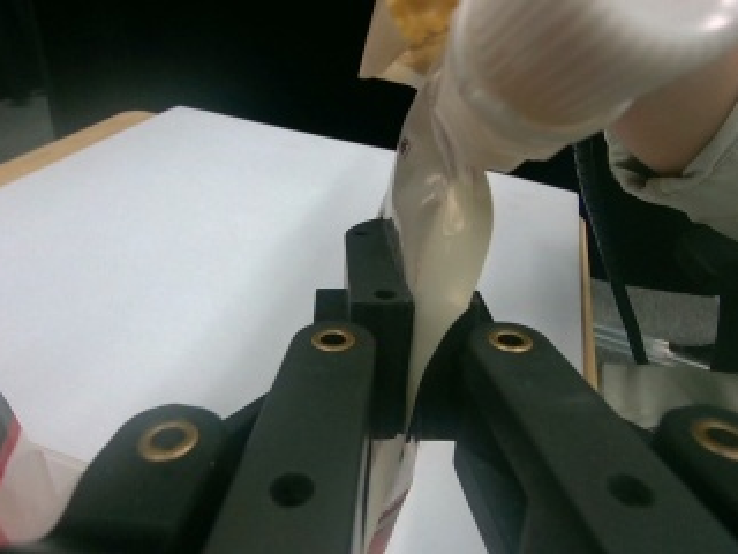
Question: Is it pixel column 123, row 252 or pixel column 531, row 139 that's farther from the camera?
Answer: pixel column 123, row 252

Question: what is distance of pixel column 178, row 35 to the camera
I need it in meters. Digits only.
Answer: 1.145

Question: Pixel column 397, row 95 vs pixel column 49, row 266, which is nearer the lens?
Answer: pixel column 49, row 266

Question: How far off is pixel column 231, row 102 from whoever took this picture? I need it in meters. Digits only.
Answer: 1.120

